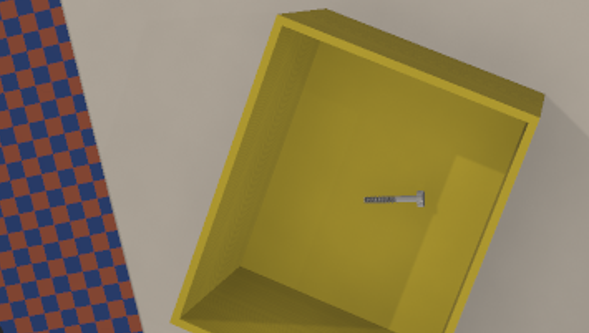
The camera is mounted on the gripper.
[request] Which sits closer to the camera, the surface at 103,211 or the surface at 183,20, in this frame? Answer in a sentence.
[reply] Between the surface at 183,20 and the surface at 103,211, the nearer to the camera turns out to be the surface at 183,20.
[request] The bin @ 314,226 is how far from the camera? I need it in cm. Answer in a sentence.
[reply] The z-distance from the camera to the bin @ 314,226 is 44.4 cm.
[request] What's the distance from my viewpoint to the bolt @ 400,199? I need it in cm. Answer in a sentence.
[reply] In camera coordinates, the bolt @ 400,199 has a depth of 42.5 cm.
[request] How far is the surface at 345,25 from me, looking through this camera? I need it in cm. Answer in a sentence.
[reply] The z-distance from the camera to the surface at 345,25 is 39.3 cm.
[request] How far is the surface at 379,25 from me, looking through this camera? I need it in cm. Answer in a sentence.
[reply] Relative to the camera, the surface at 379,25 sits at a depth of 42.1 cm.
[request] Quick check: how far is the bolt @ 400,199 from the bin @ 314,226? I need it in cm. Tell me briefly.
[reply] Straight-line distance, the bolt @ 400,199 to the bin @ 314,226: 4.4 cm.
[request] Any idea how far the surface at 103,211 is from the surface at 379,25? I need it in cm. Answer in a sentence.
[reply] The Euclidean distance from the surface at 103,211 to the surface at 379,25 measures 82.7 cm.
